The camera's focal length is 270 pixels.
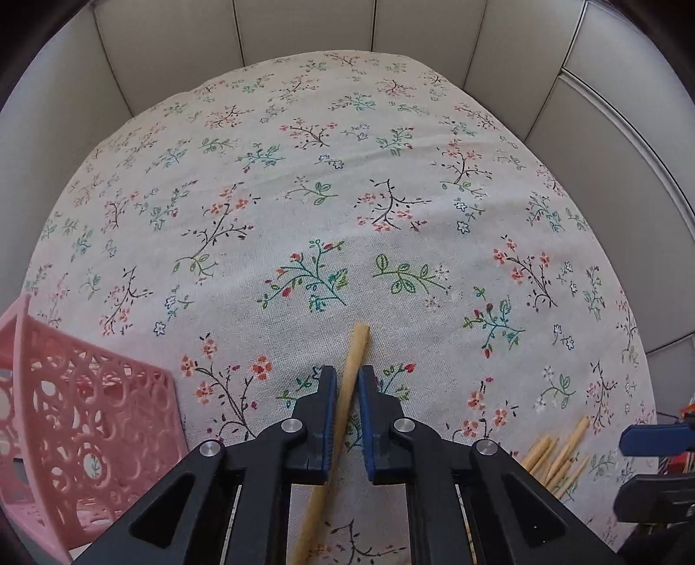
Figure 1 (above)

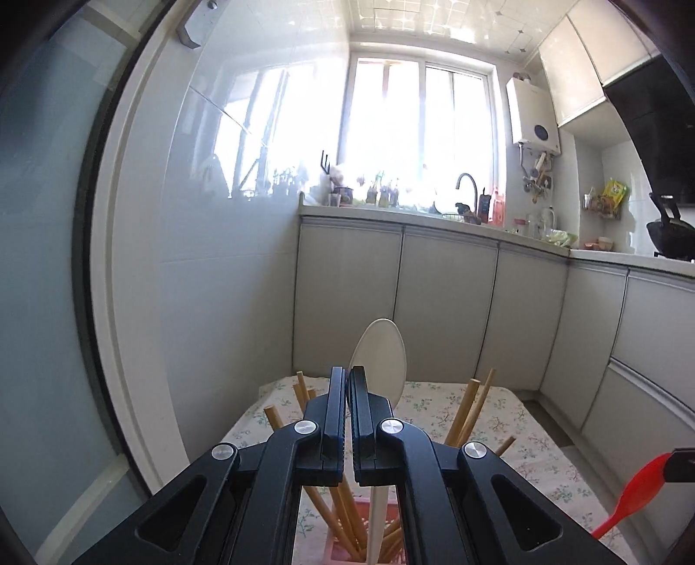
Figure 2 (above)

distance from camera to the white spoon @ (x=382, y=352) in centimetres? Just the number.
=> 13.4
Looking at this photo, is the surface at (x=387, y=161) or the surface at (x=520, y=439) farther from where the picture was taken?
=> surface at (x=387, y=161)
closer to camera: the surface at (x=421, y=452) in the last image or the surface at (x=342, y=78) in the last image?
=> surface at (x=421, y=452) in the last image
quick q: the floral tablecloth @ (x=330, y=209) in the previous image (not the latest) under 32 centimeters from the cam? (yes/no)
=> Yes.
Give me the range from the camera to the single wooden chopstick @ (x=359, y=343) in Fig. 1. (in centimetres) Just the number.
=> 13.3
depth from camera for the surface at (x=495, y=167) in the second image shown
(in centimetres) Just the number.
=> 144.8
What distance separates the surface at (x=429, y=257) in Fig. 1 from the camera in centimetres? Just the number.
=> 15.6
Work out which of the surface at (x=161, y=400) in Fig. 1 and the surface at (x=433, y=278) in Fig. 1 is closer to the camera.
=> surface at (x=161, y=400) in Fig. 1
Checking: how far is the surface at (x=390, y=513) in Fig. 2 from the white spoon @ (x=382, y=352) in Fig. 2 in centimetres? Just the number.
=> 18.6
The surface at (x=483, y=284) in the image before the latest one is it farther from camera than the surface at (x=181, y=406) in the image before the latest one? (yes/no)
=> Yes.
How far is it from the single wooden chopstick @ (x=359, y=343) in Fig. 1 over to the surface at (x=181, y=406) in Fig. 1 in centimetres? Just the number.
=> 10.5
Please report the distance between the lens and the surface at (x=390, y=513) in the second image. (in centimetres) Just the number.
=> 19.7
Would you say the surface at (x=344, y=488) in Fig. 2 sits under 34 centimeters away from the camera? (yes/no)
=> Yes.
